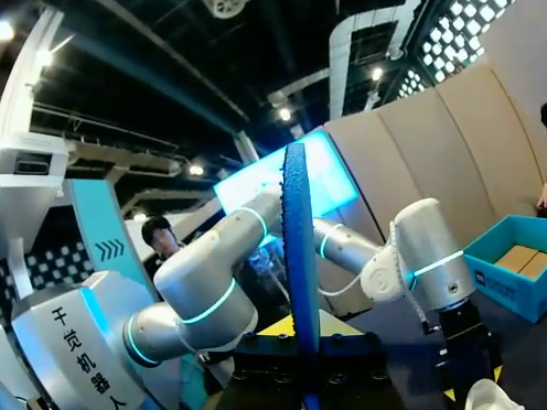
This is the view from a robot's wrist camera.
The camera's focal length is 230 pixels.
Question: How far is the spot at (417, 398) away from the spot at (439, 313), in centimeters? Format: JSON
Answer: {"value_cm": 28.0}

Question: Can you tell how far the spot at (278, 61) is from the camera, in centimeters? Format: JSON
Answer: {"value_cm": 440.6}

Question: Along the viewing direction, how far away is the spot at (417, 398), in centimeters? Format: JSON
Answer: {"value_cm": 31.7}

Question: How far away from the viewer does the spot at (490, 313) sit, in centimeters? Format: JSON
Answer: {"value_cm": 38.7}

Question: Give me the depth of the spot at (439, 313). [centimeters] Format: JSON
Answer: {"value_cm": 27.8}

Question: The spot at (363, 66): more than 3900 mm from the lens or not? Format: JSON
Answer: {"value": true}

